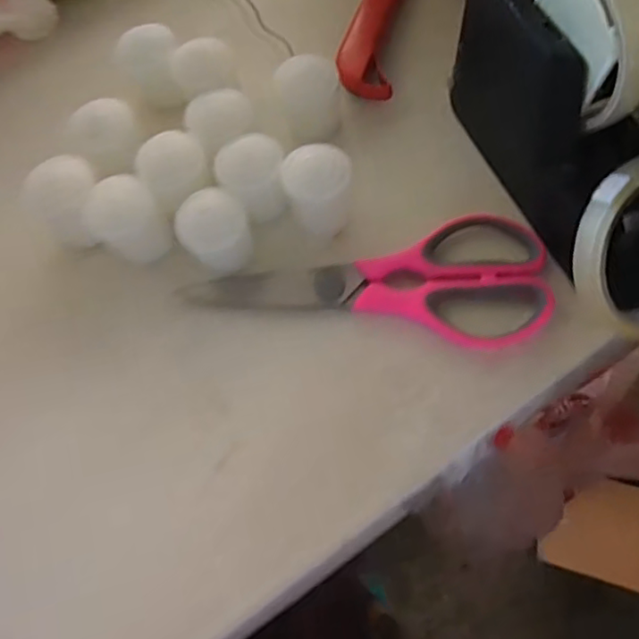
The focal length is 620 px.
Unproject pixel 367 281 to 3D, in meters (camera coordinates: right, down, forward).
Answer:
(0.027, -0.021, 0.343)

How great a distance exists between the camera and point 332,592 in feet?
1.433

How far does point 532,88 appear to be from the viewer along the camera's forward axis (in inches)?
11.67

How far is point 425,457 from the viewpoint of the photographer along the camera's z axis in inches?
12.28

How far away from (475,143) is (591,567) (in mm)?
543

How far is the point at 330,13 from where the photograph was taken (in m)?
0.438

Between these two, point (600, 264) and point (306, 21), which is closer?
point (600, 264)

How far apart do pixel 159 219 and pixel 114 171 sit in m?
0.059

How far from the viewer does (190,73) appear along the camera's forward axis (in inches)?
14.91

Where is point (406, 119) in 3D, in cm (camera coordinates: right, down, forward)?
(5.6, -12.8, 39.2)

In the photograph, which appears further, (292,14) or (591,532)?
(591,532)

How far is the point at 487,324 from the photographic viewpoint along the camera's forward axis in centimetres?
33.4

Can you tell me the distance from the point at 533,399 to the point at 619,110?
14.5 cm

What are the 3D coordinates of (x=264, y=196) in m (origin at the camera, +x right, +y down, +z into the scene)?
(-0.030, -0.068, 0.343)

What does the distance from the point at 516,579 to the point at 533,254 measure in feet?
2.478

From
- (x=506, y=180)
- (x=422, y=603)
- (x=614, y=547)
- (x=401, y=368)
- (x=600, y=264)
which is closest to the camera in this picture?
(x=600, y=264)

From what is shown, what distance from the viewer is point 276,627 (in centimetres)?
42.2

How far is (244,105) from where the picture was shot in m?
0.366

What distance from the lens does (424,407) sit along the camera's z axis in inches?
12.50

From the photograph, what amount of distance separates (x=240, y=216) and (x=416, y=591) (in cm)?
77.7

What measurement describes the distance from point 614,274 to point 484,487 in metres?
0.753

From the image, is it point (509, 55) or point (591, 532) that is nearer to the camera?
point (509, 55)

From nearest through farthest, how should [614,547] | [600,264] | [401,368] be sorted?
1. [600,264]
2. [401,368]
3. [614,547]
